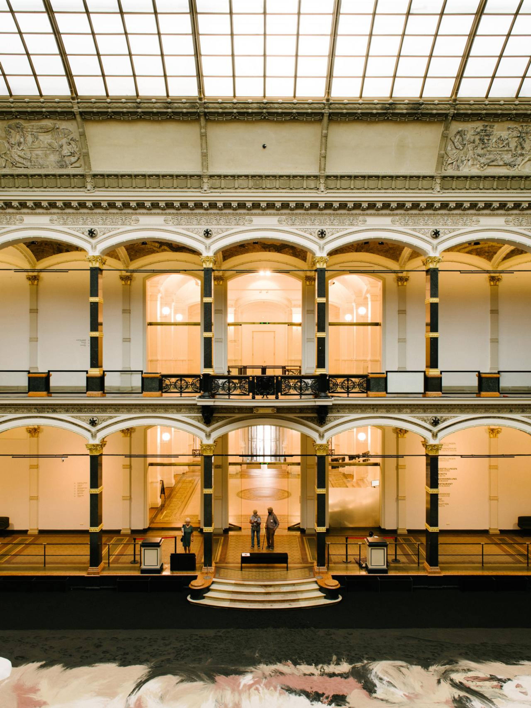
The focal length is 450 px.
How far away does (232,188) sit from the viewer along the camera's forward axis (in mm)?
13172

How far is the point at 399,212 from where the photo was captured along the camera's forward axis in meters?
13.2

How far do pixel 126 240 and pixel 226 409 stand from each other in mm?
5776

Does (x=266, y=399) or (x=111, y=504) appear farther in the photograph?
(x=111, y=504)

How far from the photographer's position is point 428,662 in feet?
30.8

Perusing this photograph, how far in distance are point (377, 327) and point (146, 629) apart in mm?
11615

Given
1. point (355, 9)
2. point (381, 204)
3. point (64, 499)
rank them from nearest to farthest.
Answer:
point (355, 9) → point (381, 204) → point (64, 499)

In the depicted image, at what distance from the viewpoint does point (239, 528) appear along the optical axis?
51.7 feet

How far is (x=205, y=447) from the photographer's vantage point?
511 inches

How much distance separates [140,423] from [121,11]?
10664 millimetres

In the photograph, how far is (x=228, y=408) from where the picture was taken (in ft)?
42.3

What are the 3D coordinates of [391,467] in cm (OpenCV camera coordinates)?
(444, 401, 1577)

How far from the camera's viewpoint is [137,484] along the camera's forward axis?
15.7m

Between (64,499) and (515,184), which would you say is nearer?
(515,184)

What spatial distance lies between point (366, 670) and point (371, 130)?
13401 millimetres

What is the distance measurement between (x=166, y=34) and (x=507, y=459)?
1675cm

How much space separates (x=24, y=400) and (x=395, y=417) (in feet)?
35.1

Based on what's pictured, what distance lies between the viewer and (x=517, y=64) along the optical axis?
1205 cm

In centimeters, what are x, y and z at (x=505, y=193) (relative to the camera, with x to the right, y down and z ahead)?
(703, -470, 1312)

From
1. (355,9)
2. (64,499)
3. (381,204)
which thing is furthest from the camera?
(64,499)

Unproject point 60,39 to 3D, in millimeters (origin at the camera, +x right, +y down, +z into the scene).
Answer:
(-5262, -8082, 11508)

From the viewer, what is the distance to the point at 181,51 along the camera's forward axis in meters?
11.8

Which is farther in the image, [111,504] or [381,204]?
[111,504]
